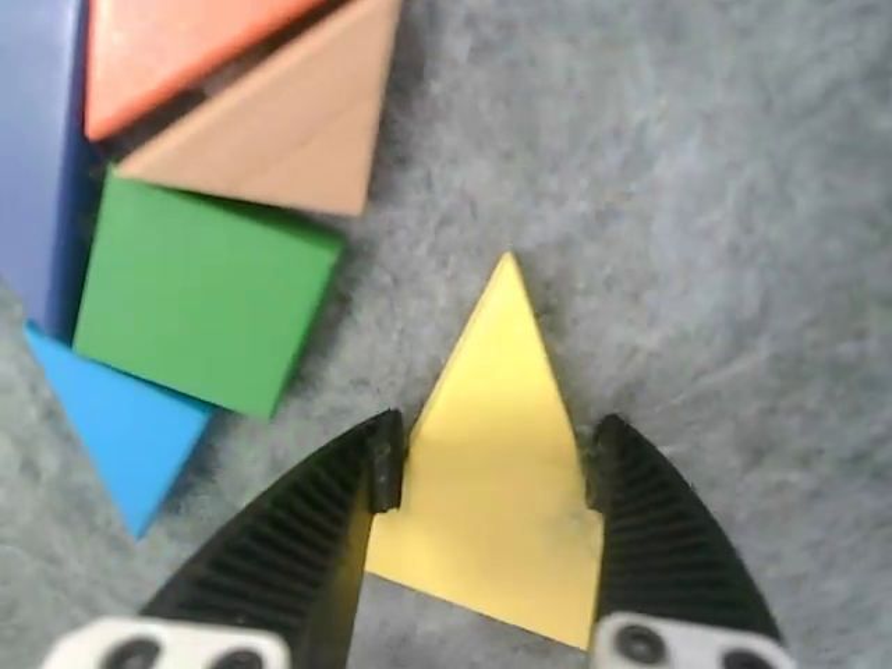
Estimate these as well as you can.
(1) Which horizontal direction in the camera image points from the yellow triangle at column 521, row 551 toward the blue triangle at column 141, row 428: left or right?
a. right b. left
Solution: b. left
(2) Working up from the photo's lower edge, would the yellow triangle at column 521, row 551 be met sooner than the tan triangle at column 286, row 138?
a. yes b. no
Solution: a. yes
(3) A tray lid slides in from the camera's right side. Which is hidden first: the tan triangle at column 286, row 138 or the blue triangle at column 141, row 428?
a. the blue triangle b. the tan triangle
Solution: b. the tan triangle
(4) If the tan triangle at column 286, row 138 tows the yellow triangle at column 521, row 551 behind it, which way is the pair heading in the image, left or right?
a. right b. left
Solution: b. left
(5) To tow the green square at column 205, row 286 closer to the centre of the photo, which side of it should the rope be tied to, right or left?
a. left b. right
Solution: b. right
